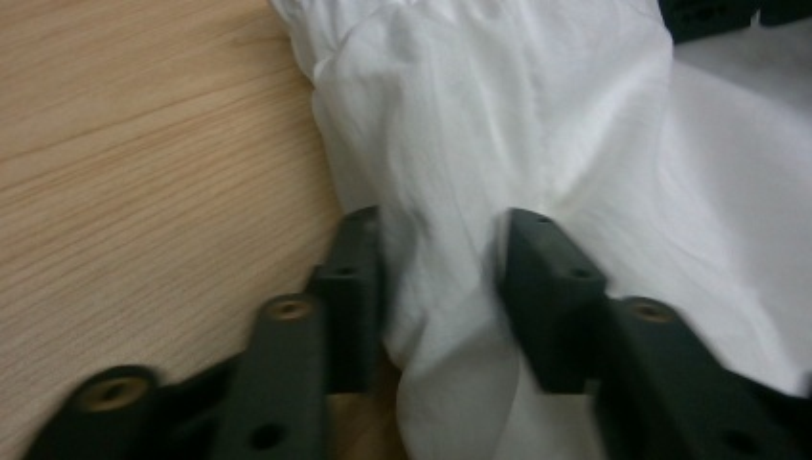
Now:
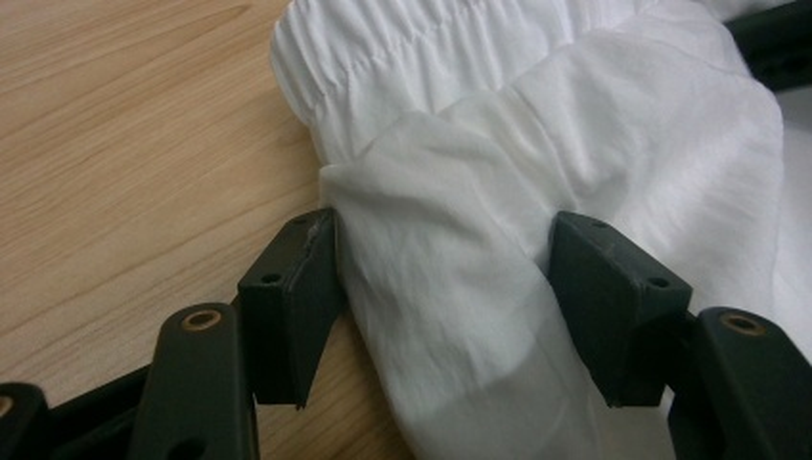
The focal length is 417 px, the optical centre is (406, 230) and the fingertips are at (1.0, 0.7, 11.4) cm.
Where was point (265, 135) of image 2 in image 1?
[221, 34]
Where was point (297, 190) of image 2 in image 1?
[251, 81]
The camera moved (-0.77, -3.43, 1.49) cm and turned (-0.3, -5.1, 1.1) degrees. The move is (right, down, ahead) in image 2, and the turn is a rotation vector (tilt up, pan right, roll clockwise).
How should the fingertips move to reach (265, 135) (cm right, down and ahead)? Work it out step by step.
Same point in image 1: (221, 34)
Lens distortion: small
With the camera's turn undone = (221, 34) rotated by (0.3, 5.1, -1.1) degrees = (260, 41)
Disparity in y = 41 - 135 = -94 px
Pixels from centre = 41 - 230 = -189 px
Depth = (focal length × move down - pixels from centre × move ahead) / disparity = (417 × (-3.43) - (-189) × 1.49) / (-94) = (-1430.31 - (-281.61)) / (-94) = -1148.7 / (-94) = 12.2 cm
Right of the camera = (x - centre x) × depth / focal length = (265 - 406) × 12.2 / 417 = -4.1 cm
Down from the camera = (y - centre y) × depth / focal length = (135 - 230) × 12.2 / 417 = -2.8 cm
Offset = (right, down, depth) - fingertips = (-4.1, -2.8, 12.2) - (1.0, 0.7, 11.4) = (-5.1, -3.5, 0.8) cm
Between the fingers? no
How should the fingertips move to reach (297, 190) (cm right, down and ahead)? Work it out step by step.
Same point in image 1: (251, 81)
Lens distortion: small
With the camera's turn undone = (251, 81) rotated by (0.3, 5.1, -1.1) degrees = (289, 85)
Disparity in y = 85 - 190 = -105 px
Pixels from centre = 85 - 230 = -145 px
Depth = (focal length × move down - pixels from centre × move ahead) / disparity = (417 × (-3.43) - (-145) × 1.49) / (-105) = (-1430.31 - (-216.05)) / (-105) = -1214.26 / (-105) = 11.6 cm
Right of the camera = (x - centre x) × depth / focal length = (297 - 406) × 11.6 / 417 = -3.0 cm
Down from the camera = (y - centre y) × depth / focal length = (190 - 230) × 11.6 / 417 = -1.1 cm
Offset = (right, down, depth) - fingertips = (-3.0, -1.1, 11.6) - (1.0, 0.7, 11.4) = (-4.0, -1.8, 0.2) cm
Between the fingers? maybe
